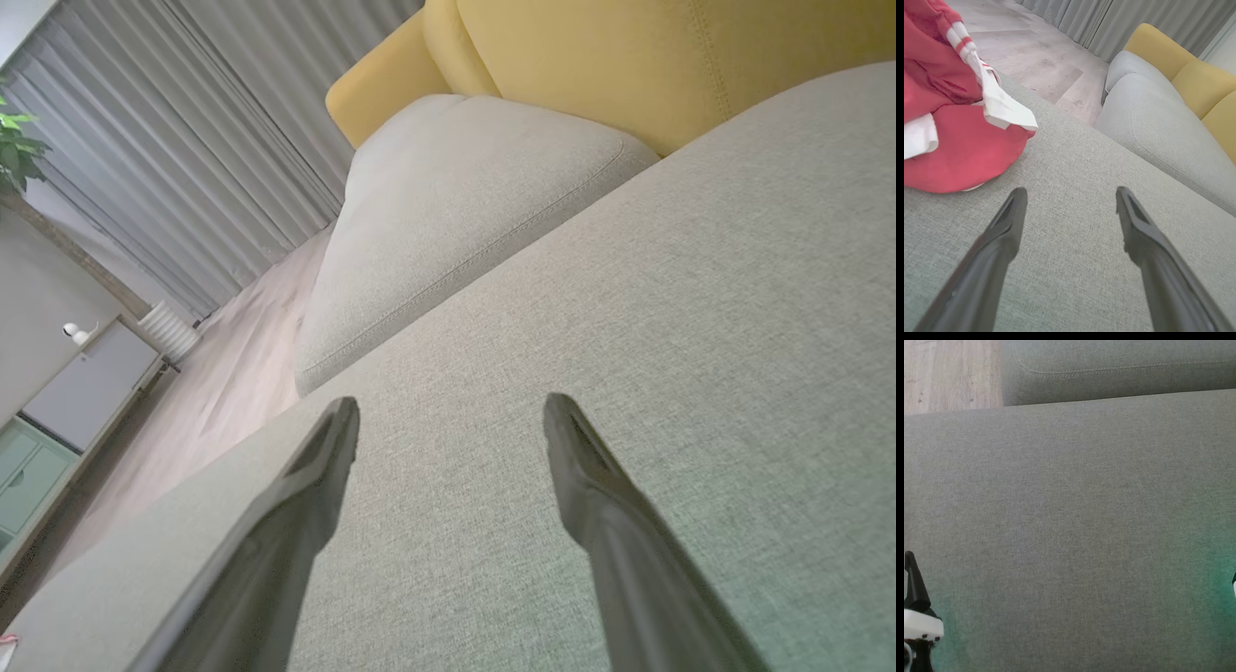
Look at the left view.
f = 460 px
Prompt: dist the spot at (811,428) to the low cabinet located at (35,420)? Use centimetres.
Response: Estimated: 267.9 cm.

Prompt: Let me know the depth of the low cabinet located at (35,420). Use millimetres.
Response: Maybe 1952 mm.

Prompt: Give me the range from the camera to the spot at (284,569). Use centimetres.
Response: Around 6.7 cm.

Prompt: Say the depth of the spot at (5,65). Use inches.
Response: The spot at (5,65) sits about 116.0 in away.

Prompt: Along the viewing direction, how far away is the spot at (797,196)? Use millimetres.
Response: Roughly 240 mm from the viewpoint.

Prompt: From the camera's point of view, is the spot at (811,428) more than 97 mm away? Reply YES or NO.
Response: YES

